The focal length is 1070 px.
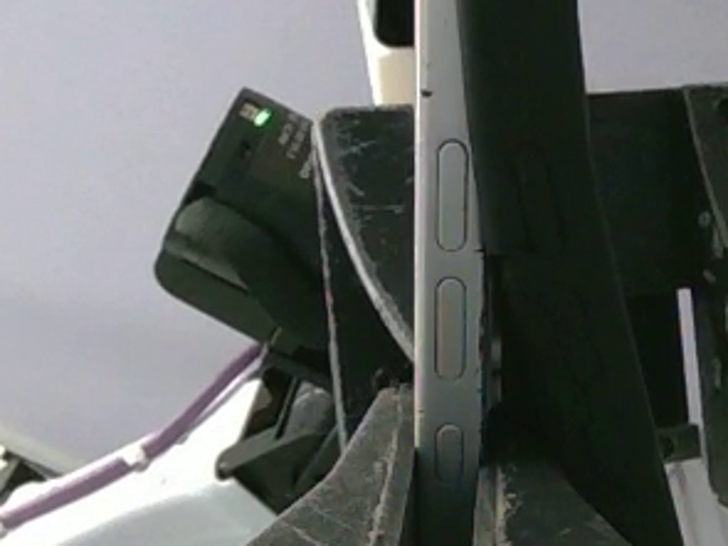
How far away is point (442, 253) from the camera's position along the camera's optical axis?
113 millimetres

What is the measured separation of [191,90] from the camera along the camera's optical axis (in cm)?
72.9

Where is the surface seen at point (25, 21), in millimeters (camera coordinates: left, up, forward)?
(214, 162, 727)

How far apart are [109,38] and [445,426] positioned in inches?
25.51

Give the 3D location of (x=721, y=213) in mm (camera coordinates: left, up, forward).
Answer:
(-82, 13, 235)

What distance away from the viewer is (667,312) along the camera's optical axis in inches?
10.19

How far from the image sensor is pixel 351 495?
10.4cm

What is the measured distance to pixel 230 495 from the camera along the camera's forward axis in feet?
1.301

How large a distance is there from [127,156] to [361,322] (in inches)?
21.66

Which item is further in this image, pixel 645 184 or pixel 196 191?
pixel 196 191

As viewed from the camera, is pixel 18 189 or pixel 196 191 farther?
pixel 18 189

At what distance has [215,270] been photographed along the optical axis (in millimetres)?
338

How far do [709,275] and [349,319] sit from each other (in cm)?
8.3

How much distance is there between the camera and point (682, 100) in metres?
0.251

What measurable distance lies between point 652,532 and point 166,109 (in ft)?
2.155

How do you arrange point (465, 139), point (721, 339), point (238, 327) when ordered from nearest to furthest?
point (465, 139), point (721, 339), point (238, 327)

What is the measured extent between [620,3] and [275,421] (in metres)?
0.391

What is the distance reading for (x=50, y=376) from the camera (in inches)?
33.52

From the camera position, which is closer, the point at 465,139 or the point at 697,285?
the point at 465,139

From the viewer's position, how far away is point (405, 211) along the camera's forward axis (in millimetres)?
229

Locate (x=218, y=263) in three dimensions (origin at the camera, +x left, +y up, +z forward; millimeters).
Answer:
(42, 3, 331)

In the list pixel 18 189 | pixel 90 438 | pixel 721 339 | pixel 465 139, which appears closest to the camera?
pixel 465 139
